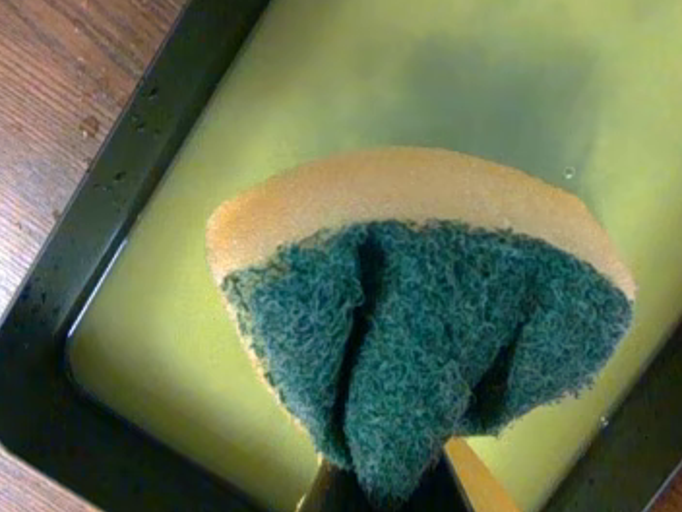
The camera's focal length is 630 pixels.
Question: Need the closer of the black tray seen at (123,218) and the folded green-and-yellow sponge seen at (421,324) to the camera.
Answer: the folded green-and-yellow sponge

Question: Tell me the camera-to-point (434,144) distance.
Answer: 20.7 centimeters

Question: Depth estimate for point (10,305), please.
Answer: 19.9 centimeters

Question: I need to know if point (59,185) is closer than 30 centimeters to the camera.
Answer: yes

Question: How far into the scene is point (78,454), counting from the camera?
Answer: 20.7 centimeters

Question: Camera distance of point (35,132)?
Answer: 22.2 centimeters

